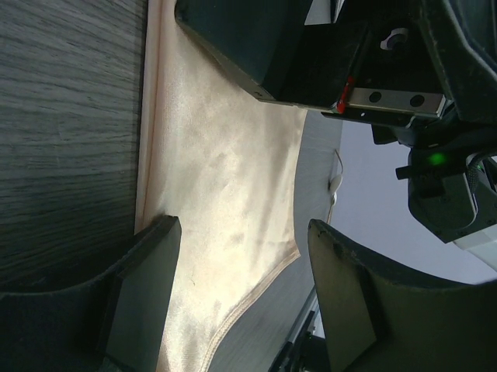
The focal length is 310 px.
Relative to the jaws, the side-to-side position of the cloth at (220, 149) is 1.5 centimetres left.
Along the tool axis, the cloth sits beyond the tool tip by 6.1 centimetres.
